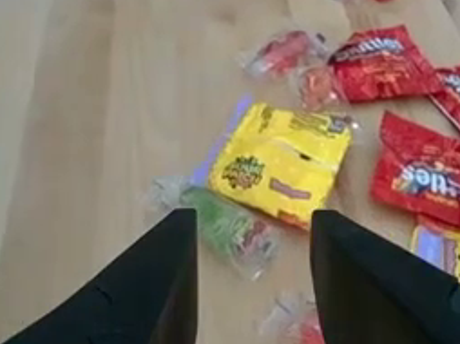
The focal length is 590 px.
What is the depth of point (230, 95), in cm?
39.8
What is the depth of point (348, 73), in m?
0.414
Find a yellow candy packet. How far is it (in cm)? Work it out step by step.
Position in the image: (270, 171)
Edges: (227, 133), (334, 178)
Size in the image = sqrt((334 - 227)^2 + (178 - 133)^2) = 116 px
True size: about 7.1 cm
Depth = focal length * true size / size in the image = 590 * 7.1 / 116 = 36.1 cm
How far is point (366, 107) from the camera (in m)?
0.404
